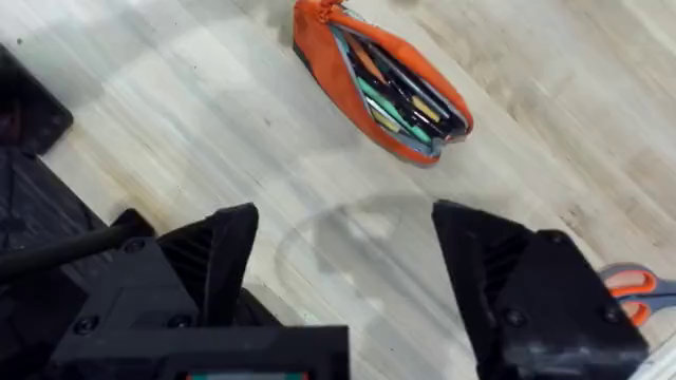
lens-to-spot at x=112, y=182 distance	19.3 inches
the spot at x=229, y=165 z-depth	19.0 inches
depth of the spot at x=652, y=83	17.8 inches
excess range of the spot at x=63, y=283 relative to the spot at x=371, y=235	37.2 inches
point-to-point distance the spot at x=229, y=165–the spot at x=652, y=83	20.2 inches
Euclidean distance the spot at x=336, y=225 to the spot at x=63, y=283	56.1 inches
